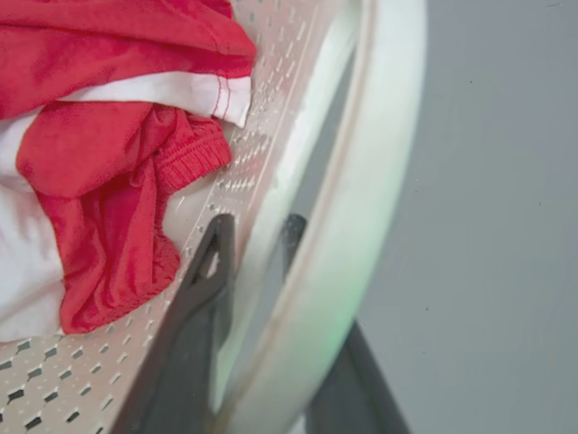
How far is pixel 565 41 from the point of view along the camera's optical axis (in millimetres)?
536

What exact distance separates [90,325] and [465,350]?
426 mm

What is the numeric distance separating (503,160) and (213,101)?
43.2 cm

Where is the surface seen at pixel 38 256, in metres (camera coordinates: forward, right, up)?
(0.162, -0.106, -0.017)

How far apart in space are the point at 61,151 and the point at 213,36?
0.088 meters

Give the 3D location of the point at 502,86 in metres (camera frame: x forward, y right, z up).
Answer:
(0.517, 0.262, 0.161)

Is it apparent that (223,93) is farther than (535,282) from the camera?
No

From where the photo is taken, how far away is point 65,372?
0.165m

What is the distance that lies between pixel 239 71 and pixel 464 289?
0.391 m

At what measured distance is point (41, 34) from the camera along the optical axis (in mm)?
160

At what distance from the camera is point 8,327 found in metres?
0.163

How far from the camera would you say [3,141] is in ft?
0.517

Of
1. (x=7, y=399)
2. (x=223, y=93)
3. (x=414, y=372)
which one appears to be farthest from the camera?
(x=414, y=372)

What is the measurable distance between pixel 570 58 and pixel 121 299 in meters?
0.613

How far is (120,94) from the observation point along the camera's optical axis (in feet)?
0.582

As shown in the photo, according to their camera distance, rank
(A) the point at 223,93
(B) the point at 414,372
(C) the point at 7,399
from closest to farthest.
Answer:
(C) the point at 7,399
(A) the point at 223,93
(B) the point at 414,372

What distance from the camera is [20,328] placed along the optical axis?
16.7 cm

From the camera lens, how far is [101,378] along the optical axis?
0.166 meters

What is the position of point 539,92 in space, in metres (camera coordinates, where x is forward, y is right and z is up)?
(0.528, 0.312, 0.157)

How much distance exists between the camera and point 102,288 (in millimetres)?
184

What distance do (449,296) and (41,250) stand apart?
0.429 meters

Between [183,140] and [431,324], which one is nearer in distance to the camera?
[183,140]

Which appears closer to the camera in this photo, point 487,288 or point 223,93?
point 223,93
